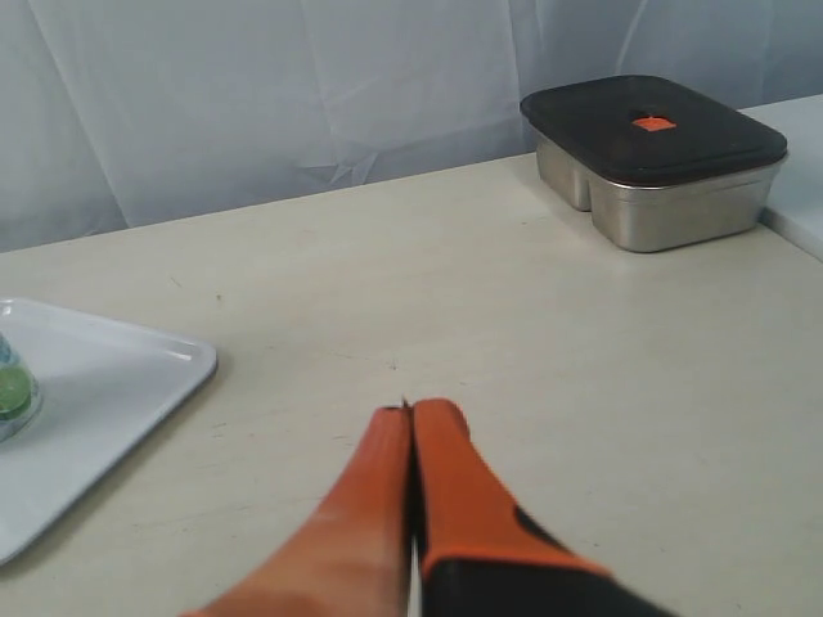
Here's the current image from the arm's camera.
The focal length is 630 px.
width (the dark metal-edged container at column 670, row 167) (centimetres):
22.7
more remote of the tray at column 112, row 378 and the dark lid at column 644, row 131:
dark lid
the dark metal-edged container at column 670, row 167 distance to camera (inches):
18.5
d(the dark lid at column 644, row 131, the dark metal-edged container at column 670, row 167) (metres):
0.069
